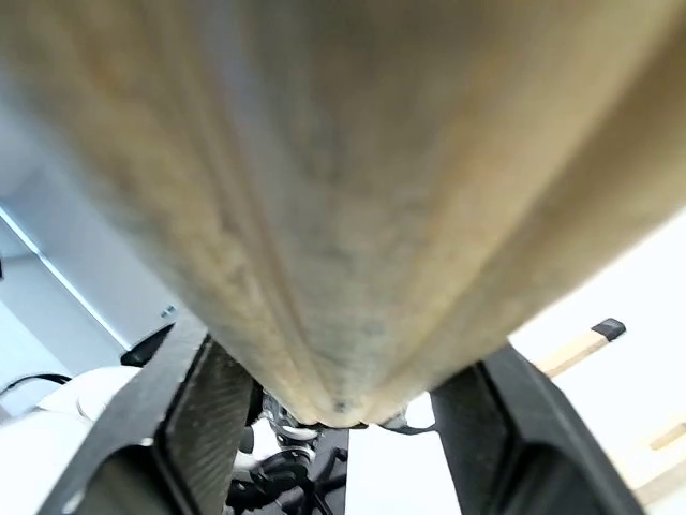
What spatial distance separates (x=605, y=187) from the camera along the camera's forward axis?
0.113ft

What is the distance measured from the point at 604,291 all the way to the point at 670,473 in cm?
24.9

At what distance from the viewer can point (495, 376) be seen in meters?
0.06

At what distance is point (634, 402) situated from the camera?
285 millimetres

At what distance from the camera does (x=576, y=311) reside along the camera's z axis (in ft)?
1.38

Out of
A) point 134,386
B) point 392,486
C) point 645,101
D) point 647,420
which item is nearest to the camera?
point 645,101

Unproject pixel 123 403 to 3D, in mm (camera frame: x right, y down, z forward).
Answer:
(-37, 21, 55)

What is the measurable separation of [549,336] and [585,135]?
46.6 cm

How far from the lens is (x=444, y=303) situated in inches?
1.98

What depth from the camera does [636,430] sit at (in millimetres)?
264

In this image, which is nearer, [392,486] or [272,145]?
[272,145]

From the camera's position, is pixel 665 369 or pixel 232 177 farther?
pixel 665 369

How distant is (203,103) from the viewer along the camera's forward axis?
3.1 cm

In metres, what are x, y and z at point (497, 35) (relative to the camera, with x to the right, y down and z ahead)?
(0.013, -0.020, 0.026)

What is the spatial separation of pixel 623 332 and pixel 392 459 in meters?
0.31

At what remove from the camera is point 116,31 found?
0.089 ft

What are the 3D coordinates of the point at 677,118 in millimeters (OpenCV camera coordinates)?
(32, -15, 30)

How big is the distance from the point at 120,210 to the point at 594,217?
0.06 meters

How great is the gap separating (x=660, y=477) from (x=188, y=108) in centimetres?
35.3

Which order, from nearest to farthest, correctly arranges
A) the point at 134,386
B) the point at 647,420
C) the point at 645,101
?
the point at 645,101 → the point at 134,386 → the point at 647,420

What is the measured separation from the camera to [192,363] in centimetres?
6.0

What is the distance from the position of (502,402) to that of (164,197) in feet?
0.19

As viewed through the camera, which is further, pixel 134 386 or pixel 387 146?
pixel 134 386
